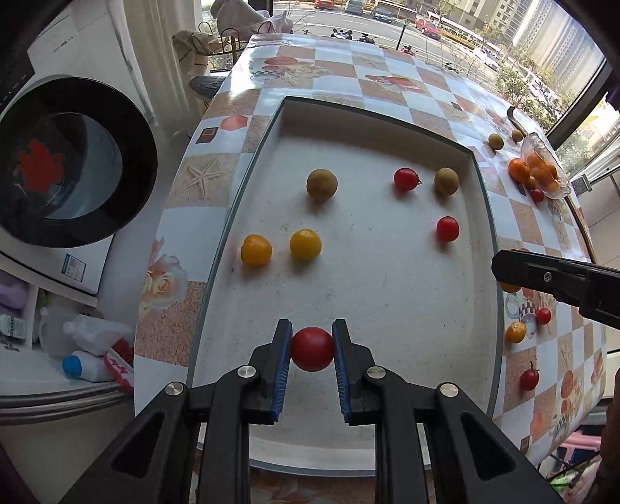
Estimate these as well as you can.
is the yellow tomato located at (304,244) less than 0.98 centimeters across -> Nope
How should the round red tomato located at (313,343) be displaced, using the camera's left/right, up/down and forward/back directions, so that it sits where the yellow tomato located at (304,244) is? Give it in centimeters. No need to be exact. -> Left: 1 centimeter, up: 5 centimeters, forward: 5 centimeters
For the white tray located at (412,298), the stationary target, which direction must the round red tomato located at (313,343) be moved horizontally in the image? -> Right
